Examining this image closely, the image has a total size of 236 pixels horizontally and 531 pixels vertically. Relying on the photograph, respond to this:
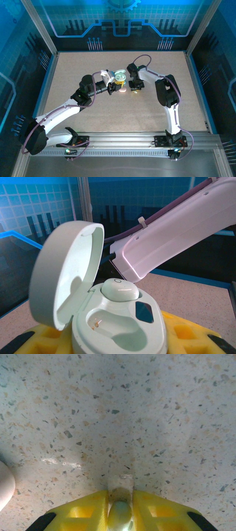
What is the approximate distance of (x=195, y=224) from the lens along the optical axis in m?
0.171

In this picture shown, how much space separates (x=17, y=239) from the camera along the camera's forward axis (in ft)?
1.695

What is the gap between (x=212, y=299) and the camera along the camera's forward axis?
52.1 cm

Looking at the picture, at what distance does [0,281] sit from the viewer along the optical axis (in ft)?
1.612

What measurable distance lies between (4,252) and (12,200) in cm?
17.9

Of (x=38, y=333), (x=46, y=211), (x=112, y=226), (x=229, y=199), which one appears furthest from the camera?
(x=112, y=226)

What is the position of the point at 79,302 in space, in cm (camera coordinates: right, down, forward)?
(-1.9, 1.9, 7.2)

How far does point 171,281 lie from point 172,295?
3.90 inches

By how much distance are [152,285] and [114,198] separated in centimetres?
44.8

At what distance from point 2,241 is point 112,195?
0.493 metres

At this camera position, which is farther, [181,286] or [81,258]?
[181,286]

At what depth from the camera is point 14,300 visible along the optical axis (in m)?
0.546

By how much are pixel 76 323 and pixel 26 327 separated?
1.666 ft

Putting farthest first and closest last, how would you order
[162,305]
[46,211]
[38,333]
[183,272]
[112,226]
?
[112,226]
[183,272]
[46,211]
[162,305]
[38,333]

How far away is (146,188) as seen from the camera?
608mm

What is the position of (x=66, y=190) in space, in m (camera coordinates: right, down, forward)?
(-0.238, -0.346, 0.662)

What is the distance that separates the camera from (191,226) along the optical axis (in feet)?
0.563

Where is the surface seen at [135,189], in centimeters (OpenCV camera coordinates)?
(7.7, -33.3, 63.0)

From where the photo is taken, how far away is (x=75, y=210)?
0.730 metres

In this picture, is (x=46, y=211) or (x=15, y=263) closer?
(x=15, y=263)

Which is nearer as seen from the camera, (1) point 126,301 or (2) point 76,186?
(1) point 126,301

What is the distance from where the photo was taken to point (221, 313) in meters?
0.463

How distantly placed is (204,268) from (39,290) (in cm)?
72.3
